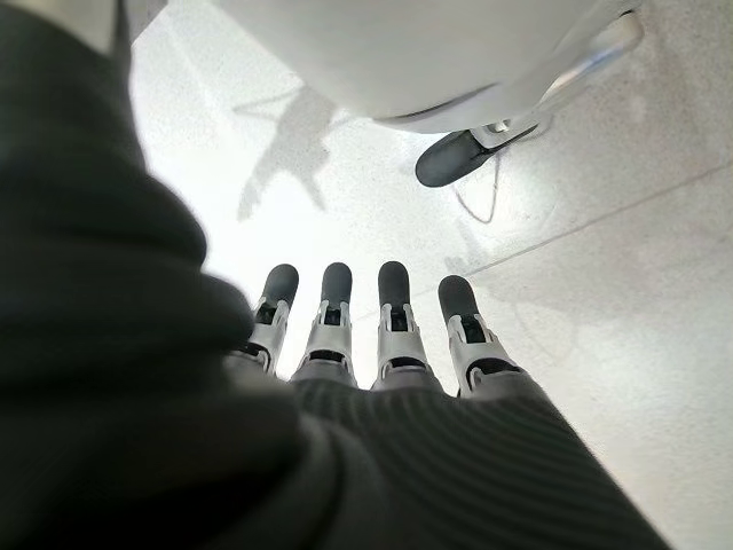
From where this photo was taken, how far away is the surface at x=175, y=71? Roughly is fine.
68 centimeters
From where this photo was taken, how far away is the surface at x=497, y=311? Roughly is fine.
57 centimeters
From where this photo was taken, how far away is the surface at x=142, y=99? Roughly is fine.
73 centimeters
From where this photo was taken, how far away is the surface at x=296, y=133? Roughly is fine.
62 centimeters
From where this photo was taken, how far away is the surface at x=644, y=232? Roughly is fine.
48 centimeters
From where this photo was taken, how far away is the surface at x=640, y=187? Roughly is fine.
47 centimeters
